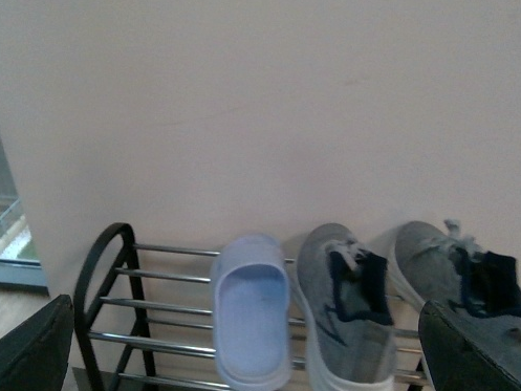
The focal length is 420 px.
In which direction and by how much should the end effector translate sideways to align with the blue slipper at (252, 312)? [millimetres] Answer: right by 37
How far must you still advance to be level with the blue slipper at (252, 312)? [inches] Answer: 11.5
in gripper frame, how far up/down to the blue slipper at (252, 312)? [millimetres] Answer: down by 273
